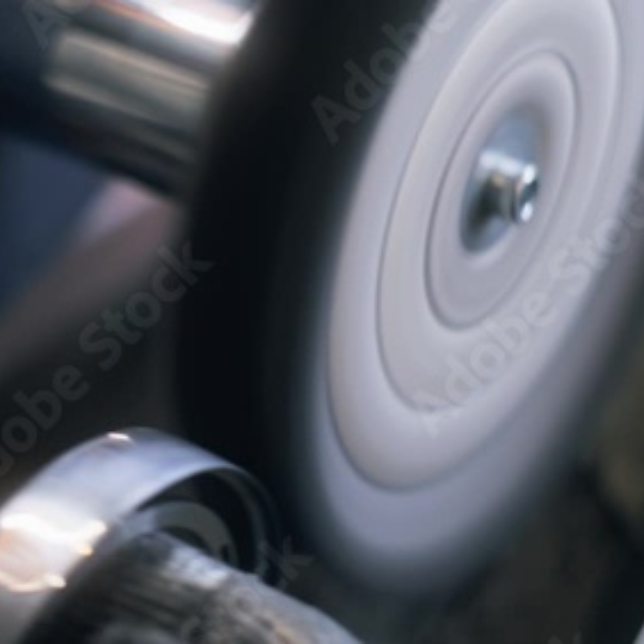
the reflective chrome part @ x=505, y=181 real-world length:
2.3 centimetres
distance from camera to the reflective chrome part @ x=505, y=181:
33.4 centimetres
